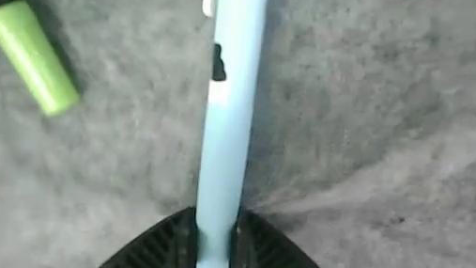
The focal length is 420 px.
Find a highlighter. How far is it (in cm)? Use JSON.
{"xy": [29, 56], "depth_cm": 10.2}
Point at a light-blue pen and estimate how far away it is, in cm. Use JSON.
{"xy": [231, 88], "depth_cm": 10.1}
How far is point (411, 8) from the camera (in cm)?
10.2
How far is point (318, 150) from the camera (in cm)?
11.7
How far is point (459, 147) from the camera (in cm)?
11.5
